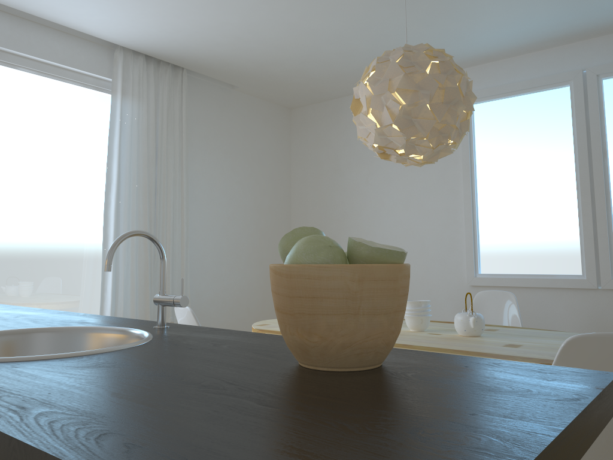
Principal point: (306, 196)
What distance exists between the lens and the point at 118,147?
12.9ft

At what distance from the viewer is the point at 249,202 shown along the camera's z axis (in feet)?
16.6

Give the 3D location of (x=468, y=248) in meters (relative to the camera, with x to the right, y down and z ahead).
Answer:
(1.30, 0.42, 4.25)

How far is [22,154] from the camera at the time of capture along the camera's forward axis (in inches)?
139

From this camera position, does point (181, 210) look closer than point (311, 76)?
Yes

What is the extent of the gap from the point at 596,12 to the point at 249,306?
3.61 metres

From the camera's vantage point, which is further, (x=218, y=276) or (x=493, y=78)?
(x=218, y=276)

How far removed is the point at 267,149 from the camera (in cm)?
531

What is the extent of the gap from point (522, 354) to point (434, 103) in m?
1.17

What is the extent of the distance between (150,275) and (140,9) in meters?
1.90

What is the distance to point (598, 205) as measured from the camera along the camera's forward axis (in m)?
3.70

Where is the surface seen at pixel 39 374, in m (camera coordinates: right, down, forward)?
(-0.35, 0.23, 0.70)

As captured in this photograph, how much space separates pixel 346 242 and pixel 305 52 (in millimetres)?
1861

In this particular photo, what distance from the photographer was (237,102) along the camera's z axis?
5.03m

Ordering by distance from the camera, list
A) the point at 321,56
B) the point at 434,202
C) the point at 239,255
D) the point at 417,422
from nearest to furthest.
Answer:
the point at 417,422 → the point at 321,56 → the point at 434,202 → the point at 239,255

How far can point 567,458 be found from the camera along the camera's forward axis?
46 cm

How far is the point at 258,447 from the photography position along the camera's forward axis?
418mm

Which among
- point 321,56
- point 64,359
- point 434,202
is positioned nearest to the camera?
point 64,359

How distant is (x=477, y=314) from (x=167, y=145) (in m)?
2.77

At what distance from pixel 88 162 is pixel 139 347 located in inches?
130

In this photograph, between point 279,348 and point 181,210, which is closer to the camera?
point 279,348

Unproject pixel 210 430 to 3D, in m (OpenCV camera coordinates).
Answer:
(-0.08, 0.20, 0.46)

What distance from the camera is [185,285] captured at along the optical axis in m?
4.28
